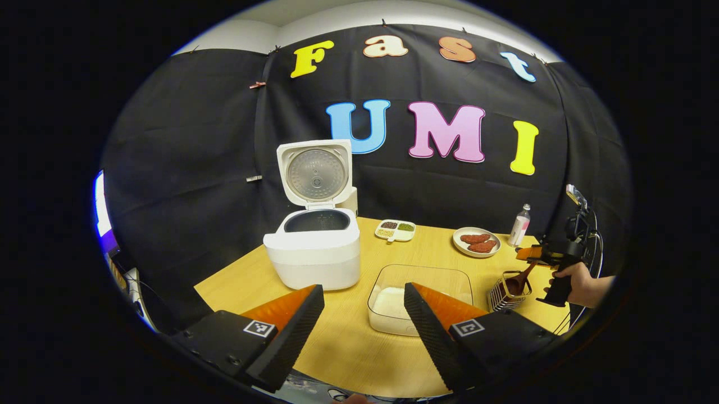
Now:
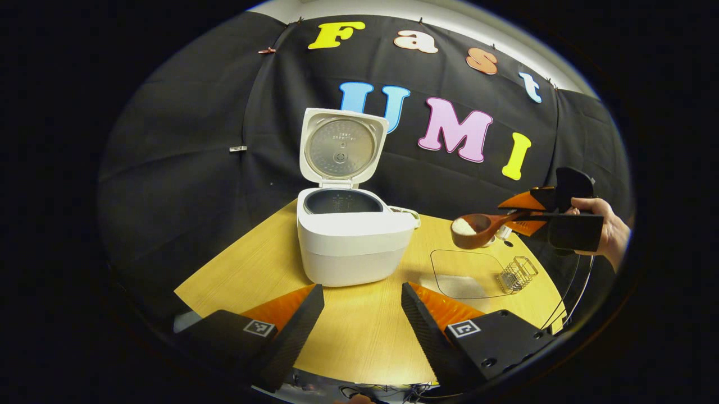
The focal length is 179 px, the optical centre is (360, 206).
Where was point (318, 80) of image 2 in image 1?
[307, 107]
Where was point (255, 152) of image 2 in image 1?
[270, 180]
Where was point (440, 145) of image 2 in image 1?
[432, 150]
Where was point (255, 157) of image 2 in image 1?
[270, 184]
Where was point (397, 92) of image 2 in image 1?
[378, 105]
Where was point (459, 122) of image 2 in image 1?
[448, 122]
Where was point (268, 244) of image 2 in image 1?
[268, 258]
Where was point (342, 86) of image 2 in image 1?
[328, 110]
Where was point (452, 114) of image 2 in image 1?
[438, 116]
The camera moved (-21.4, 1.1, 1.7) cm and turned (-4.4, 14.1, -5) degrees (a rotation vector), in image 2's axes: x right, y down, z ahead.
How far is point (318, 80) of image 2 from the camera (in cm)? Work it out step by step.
Same point in image 1: (307, 107)
Lens distortion: too large to triangulate
Depth: about 68.0 cm
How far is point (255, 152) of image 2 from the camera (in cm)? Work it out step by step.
Same point in image 1: (270, 180)
Lens distortion: too large to triangulate
Depth: about 81.1 cm
